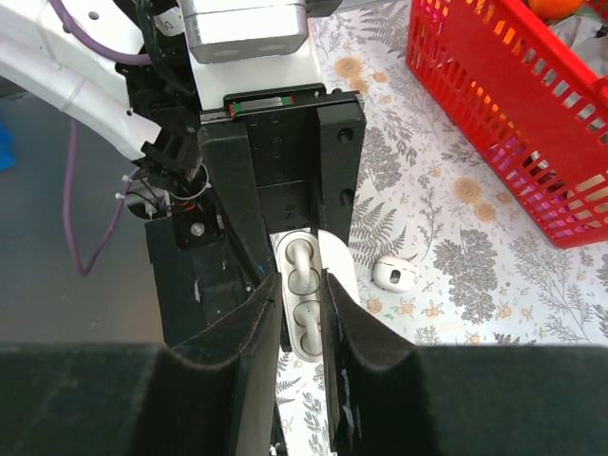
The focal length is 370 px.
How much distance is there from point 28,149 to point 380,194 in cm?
56.8

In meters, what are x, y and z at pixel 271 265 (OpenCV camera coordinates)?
(-0.017, 0.017, 0.191)

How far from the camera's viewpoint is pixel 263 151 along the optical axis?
0.187 metres

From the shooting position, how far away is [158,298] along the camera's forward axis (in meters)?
0.519

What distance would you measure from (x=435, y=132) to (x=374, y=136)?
0.312 ft

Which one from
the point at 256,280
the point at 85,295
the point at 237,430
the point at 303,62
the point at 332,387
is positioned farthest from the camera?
the point at 85,295

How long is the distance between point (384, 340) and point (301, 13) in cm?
10.8

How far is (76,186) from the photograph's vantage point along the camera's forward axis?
0.576 metres

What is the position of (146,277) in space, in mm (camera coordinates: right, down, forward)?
(-224, 65, 529)

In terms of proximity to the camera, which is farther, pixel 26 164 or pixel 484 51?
pixel 26 164

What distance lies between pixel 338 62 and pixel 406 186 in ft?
0.817

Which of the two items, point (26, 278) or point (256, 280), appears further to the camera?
point (26, 278)

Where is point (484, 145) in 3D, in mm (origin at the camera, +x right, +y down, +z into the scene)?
(261, -125, 537)

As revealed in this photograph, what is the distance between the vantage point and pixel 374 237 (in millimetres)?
534

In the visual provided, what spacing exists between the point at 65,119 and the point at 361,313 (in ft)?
2.270

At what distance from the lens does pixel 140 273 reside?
531 millimetres

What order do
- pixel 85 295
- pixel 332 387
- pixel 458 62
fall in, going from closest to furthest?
pixel 332 387 < pixel 458 62 < pixel 85 295

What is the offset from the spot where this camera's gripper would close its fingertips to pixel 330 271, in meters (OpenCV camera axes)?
(0.014, -0.001, 0.027)

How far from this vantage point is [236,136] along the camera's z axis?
0.531 ft

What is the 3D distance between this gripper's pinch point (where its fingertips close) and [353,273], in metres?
0.037

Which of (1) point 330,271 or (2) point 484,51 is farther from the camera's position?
(2) point 484,51

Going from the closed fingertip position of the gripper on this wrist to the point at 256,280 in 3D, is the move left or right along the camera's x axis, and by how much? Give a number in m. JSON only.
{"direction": "left", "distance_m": 0.024}

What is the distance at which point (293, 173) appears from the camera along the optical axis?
20.5 centimetres

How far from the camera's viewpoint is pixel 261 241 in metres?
0.188

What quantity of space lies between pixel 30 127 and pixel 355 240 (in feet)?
1.849

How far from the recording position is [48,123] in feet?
2.011

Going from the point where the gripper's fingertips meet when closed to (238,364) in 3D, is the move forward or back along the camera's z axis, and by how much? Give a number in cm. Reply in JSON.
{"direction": "back", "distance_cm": 8.4}
